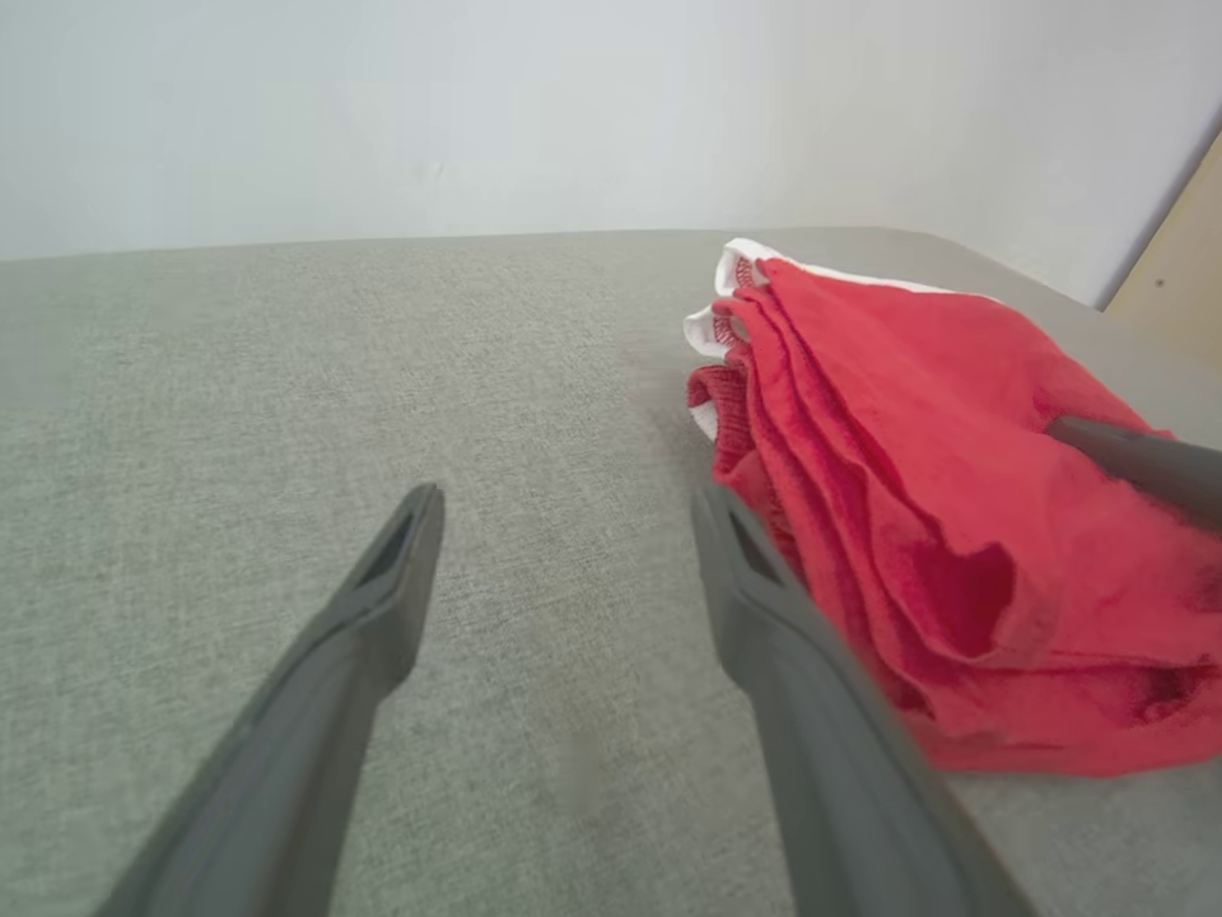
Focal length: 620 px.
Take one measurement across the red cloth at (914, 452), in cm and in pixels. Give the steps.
Actual span ≈ 18.2 cm
Edge pixels: (765, 286), (1190, 761)
Apparent span = √((1190 - 765)² + (761 - 286)²) = 637 px
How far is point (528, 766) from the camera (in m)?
0.14
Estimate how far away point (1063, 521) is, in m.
0.18
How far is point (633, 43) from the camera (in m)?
0.53
